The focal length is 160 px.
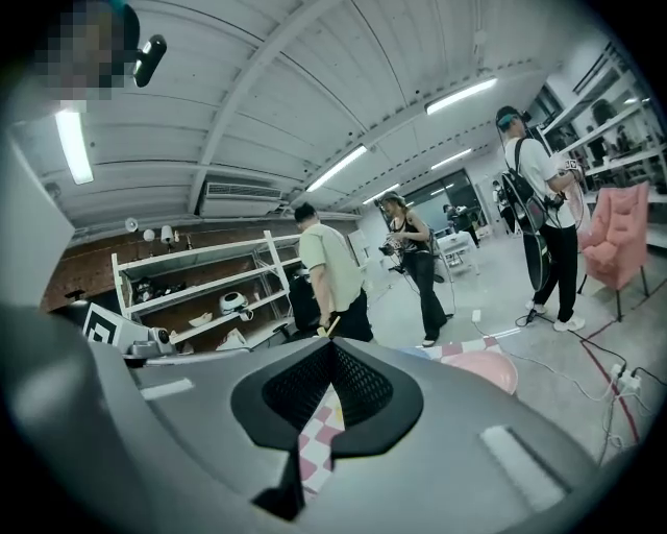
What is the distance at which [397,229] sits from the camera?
60.89 inches

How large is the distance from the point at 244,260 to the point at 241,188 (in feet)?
3.878

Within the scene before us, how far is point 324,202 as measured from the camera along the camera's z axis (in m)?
4.418

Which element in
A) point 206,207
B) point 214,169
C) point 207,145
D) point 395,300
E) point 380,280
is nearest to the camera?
point 207,145

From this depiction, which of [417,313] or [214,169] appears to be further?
[417,313]

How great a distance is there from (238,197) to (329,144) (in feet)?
5.301

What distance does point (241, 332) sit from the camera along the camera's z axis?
208.9 cm

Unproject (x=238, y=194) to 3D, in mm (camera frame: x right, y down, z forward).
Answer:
(-1403, -982, 1977)

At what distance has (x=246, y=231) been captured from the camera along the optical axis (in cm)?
269.1

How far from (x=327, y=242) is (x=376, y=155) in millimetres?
2992

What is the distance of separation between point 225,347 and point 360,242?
4676 mm

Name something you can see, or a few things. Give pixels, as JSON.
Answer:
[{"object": "pink plate", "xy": [486, 368]}]

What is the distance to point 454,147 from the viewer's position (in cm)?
285.2

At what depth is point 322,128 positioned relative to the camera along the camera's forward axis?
1.764 m

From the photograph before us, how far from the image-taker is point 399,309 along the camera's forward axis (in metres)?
2.499

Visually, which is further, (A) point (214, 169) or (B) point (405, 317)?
(B) point (405, 317)

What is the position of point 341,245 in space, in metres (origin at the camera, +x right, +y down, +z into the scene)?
(0.042, -0.106, 1.005)

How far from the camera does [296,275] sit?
9.119ft
